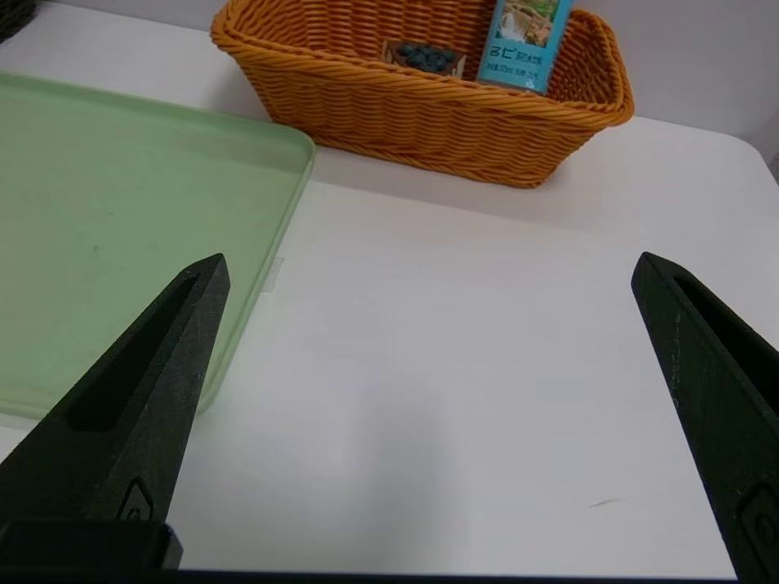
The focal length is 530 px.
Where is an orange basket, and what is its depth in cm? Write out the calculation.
Location: (489, 133)
Edge pixels: (217, 44), (633, 112)
Span in the image = sqrt((633 - 217)^2 + (112 - 44)^2) = 422 px
Real span ≈ 27.4 cm
Distance from the camera = focal length * real span / span in the image = 530 * 27.4 / 422 = 34.4 cm
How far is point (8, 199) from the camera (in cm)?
33.9
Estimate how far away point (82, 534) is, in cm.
6.4
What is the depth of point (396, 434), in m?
0.27
